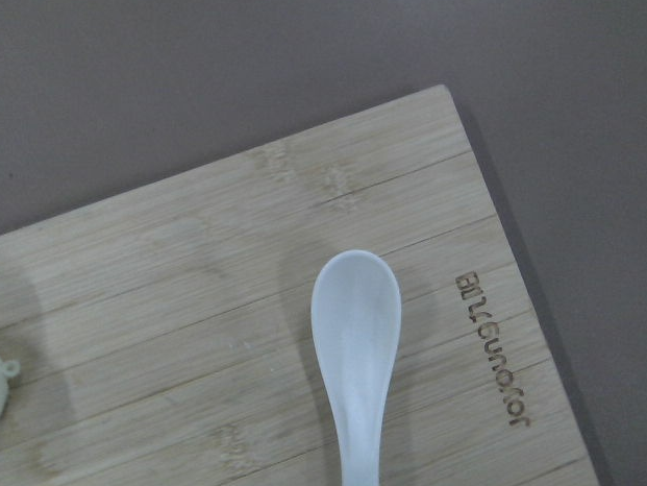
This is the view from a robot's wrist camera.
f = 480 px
(1) Estimate the distance between the camera and the surface at column 395, row 16.
Solution: 0.238 m.
(2) What's the depth of the surface at column 576, row 387 in this frame?
Solution: 0.229 m.
(3) Is the surface at column 372, row 204 in excess of 0.089 m from the lens?
Solution: Yes.
(4) What's the range from the camera to the surface at column 21, row 393?
Solution: 0.198 m.
